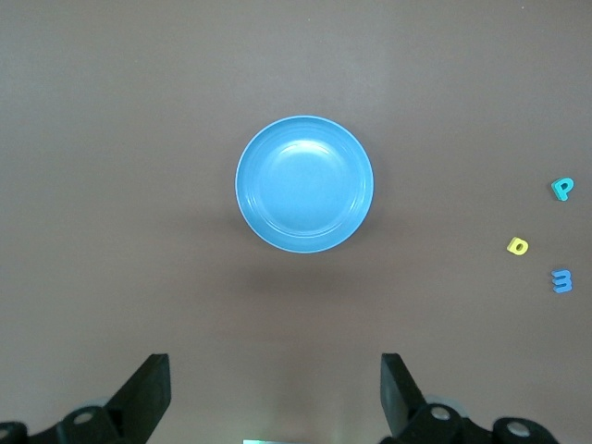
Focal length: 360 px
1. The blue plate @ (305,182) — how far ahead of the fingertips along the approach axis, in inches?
14.8
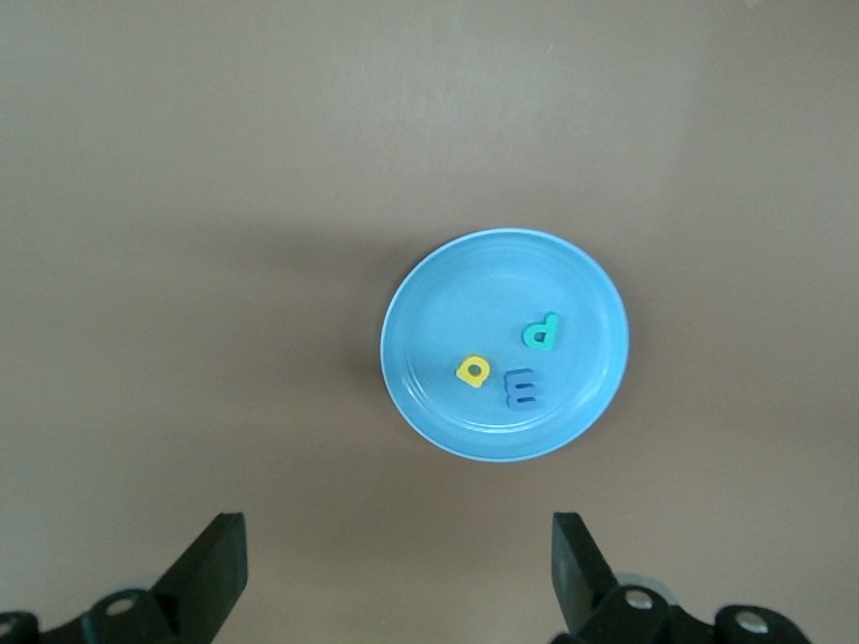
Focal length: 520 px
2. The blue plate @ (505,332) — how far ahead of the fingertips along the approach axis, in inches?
10.6
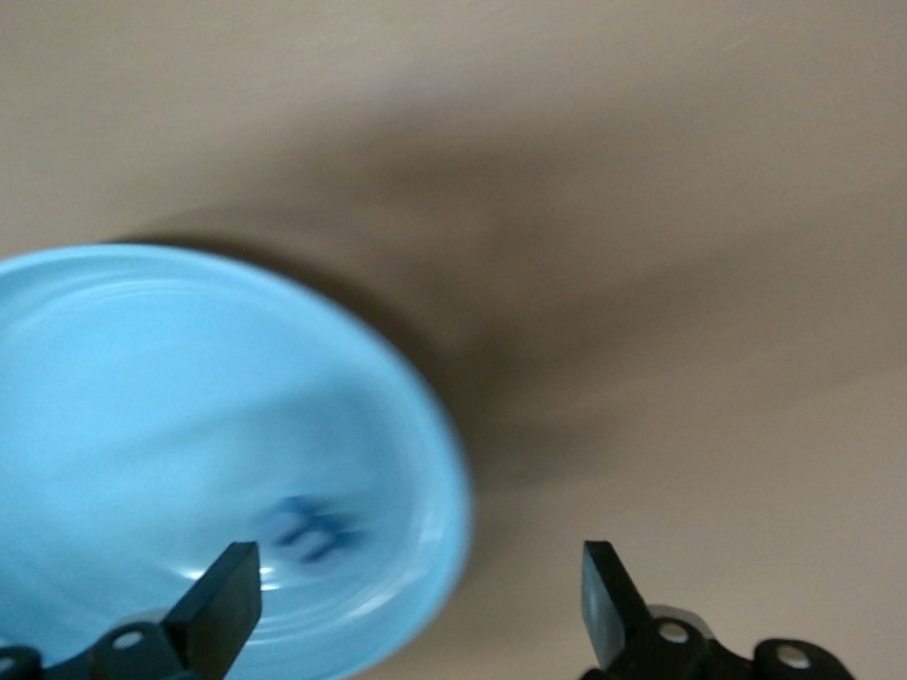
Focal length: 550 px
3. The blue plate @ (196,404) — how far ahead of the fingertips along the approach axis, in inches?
1.3
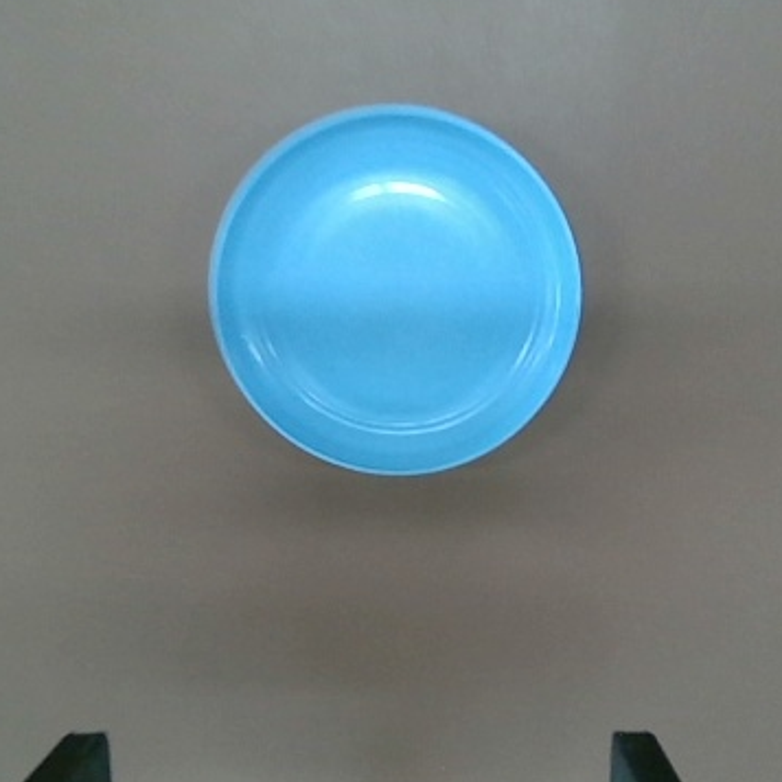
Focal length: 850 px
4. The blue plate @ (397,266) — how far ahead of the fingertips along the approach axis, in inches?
12.4
